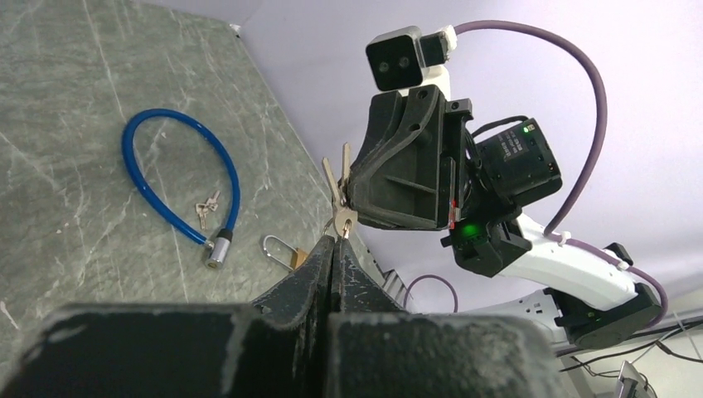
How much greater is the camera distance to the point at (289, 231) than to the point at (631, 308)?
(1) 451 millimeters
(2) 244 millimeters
2
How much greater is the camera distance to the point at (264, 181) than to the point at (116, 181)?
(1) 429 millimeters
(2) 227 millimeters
2
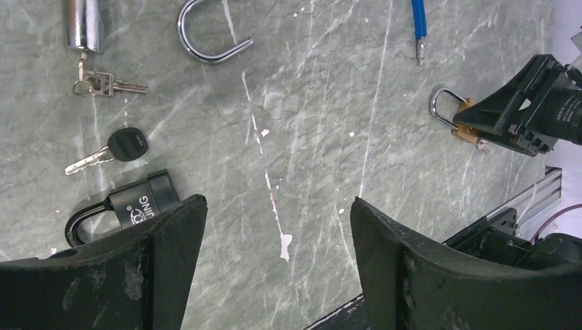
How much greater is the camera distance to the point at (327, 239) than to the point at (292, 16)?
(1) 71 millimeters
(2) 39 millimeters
1
